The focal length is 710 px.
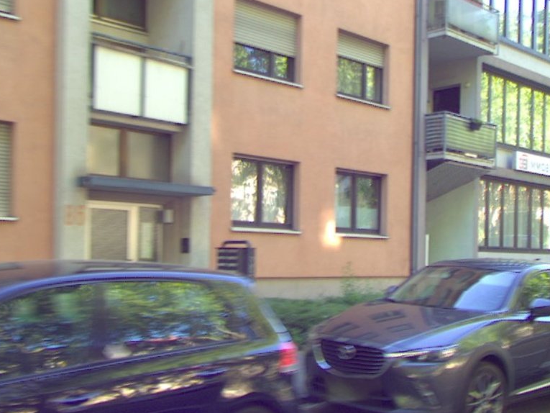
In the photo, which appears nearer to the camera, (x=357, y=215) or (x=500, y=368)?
(x=500, y=368)

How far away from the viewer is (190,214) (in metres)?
12.4

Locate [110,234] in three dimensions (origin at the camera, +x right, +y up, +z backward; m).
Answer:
(-2.77, -0.45, -11.84)

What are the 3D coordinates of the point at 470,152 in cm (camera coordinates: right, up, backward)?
(472, 123, -1775)

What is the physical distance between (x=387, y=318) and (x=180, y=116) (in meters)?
6.81

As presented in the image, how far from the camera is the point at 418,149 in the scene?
17.1m

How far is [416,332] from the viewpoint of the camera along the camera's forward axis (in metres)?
6.12

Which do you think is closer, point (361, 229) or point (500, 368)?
point (500, 368)

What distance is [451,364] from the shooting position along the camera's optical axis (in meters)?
6.00

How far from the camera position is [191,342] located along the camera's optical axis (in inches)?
163

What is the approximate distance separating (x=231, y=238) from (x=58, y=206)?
113 inches

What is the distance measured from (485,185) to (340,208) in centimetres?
605

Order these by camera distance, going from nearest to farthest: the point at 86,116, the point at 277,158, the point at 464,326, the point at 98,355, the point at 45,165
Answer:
the point at 98,355
the point at 464,326
the point at 45,165
the point at 86,116
the point at 277,158

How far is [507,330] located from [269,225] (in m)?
7.63

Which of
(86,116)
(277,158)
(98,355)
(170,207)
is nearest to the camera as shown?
(98,355)

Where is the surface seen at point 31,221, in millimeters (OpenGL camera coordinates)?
(-3667, -220, -10532)

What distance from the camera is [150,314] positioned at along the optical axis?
4931 millimetres

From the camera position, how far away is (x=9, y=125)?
10514 mm

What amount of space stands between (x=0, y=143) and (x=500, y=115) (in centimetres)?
1470

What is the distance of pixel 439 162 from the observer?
17.3 metres

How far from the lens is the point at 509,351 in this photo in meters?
6.40

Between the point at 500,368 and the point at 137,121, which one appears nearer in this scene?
the point at 500,368

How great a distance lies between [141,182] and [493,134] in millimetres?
10633
